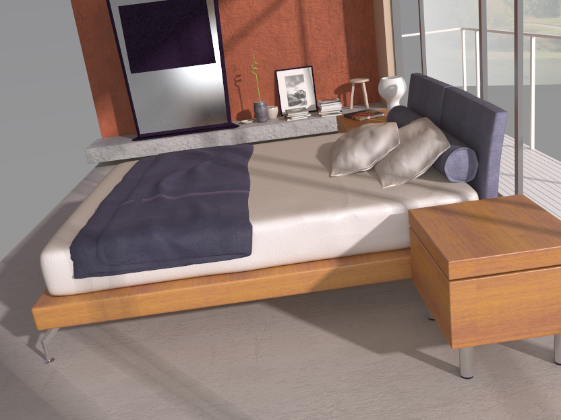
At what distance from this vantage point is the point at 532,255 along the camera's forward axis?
2258 mm

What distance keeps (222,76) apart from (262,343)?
14.7ft

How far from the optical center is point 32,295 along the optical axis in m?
3.87

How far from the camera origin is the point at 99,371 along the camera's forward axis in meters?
2.91

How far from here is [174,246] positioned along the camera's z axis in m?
2.91

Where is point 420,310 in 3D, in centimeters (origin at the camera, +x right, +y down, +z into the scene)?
(72, 52, 304)

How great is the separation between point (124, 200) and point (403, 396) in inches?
78.3

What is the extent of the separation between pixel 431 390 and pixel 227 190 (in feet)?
5.29

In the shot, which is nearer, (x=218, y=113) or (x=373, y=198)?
(x=373, y=198)

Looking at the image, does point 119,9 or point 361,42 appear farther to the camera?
point 361,42

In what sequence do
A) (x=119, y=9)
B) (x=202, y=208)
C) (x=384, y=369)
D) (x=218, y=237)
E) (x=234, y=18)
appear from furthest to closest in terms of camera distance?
(x=234, y=18), (x=119, y=9), (x=202, y=208), (x=218, y=237), (x=384, y=369)

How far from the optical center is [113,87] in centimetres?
726

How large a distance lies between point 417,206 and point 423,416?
105 cm

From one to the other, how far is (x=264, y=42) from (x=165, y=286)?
482cm

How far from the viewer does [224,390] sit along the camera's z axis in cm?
263

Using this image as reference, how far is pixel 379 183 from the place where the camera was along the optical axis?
3.27 meters

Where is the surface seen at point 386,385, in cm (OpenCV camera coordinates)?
(44, 74, 251)

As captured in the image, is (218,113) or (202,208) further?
(218,113)

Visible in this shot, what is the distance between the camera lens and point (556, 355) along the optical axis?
97.1 inches

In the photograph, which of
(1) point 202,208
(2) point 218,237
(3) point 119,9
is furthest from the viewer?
(3) point 119,9

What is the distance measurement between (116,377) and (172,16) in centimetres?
482

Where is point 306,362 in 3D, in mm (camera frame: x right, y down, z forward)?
(120, 700, 2746)

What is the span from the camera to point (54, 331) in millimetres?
3051
